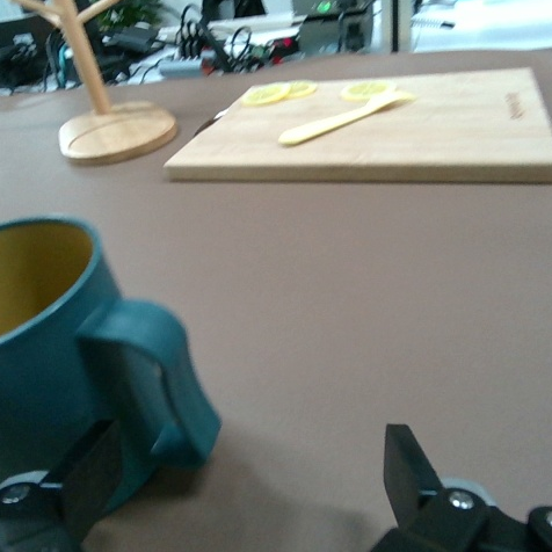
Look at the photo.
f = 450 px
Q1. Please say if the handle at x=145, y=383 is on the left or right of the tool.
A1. Confirmed: left.

